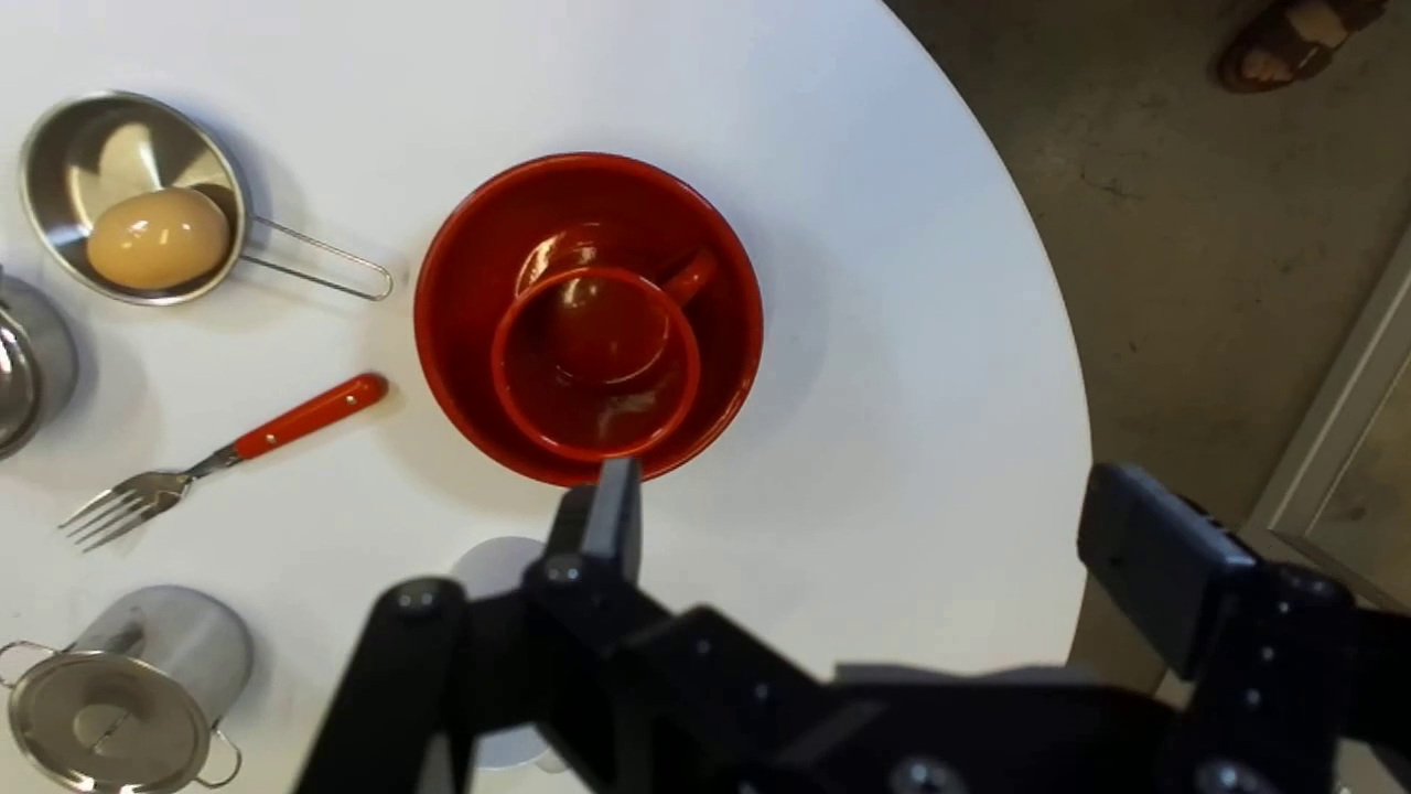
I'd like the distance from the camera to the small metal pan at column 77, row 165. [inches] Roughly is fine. roughly 15 inches
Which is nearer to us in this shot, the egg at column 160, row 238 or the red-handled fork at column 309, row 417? the egg
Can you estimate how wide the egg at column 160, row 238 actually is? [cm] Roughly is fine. roughly 4 centimeters
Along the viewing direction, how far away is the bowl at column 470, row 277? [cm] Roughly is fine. roughly 39 centimeters
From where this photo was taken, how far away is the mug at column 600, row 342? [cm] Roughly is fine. roughly 43 centimeters
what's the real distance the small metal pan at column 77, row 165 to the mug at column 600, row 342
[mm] roughly 259 millimeters
